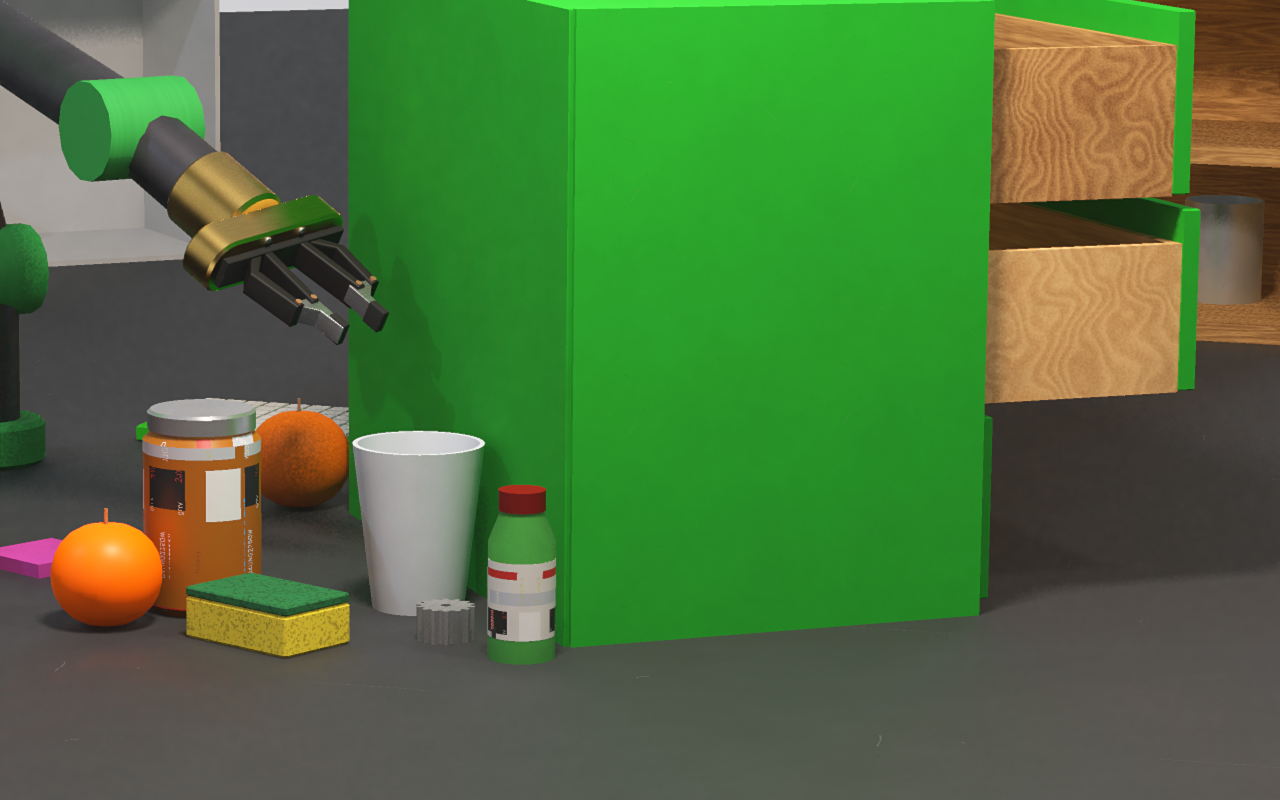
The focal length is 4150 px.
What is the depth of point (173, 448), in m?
2.704
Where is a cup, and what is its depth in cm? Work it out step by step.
Position in the image: (417, 514)
Endpoints: (362, 523), (474, 523)
Size in the image = 474 − 362 = 112 px
Actual size ≈ 7.4 cm
Depth = focal length × actual size ÷ size in the image = 4150 × 7.4 ÷ 112 = 274.2 cm
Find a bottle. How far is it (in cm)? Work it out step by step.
Position in the image: (521, 579)
Endpoints: (521, 485), (521, 664)
Size in the image = 664 − 485 = 179 px
Actual size ≈ 11.3 cm
Depth = focal length × actual size ÷ size in the image = 4150 × 11.3 ÷ 179 = 262.0 cm
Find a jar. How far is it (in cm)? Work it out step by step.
Position in the image: (201, 494)
Endpoints: (201, 399), (202, 582)
Size in the image = √((202 − 201)² + (582 − 399)²) = 183 px
Actual size ≈ 12.2 cm
Depth = focal length × actual size ÷ size in the image = 4150 × 12.2 ÷ 183 = 276.7 cm
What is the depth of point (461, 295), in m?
2.809
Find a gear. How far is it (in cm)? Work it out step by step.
Position in the image: (445, 622)
Endpoints: (417, 622), (474, 622)
Size in the image = 474 − 417 = 57 px
Actual size ≈ 3.6 cm
Depth = focal length × actual size ÷ size in the image = 4150 × 3.6 ÷ 57 = 262.1 cm
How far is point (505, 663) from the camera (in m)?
2.611
